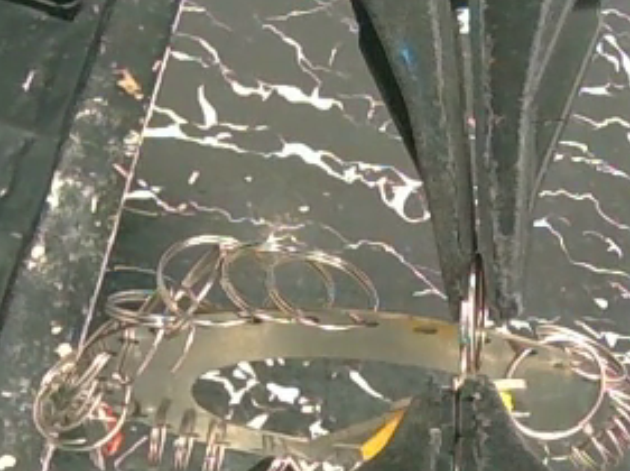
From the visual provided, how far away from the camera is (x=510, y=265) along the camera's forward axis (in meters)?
0.154

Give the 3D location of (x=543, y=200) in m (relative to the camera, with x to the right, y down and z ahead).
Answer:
(0.131, -0.020, 0.493)

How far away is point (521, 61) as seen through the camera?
144mm

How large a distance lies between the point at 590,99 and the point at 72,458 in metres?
0.362

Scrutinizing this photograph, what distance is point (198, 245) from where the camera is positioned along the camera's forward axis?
0.413 meters

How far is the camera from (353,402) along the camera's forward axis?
0.409 m

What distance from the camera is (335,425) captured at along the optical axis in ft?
1.321

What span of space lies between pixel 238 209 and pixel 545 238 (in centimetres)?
17.3

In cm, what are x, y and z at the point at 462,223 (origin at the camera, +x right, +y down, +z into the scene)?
(2.7, -0.2, 15.6)

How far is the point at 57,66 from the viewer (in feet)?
1.437

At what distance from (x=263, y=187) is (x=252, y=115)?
0.040m

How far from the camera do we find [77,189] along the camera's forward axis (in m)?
0.424

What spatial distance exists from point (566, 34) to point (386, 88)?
0.151ft

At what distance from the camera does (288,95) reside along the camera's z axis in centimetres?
46.5

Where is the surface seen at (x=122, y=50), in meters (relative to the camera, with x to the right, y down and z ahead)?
(-0.092, -0.090, 0.456)

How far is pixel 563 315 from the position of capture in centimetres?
46.6

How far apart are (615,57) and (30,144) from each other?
0.359m
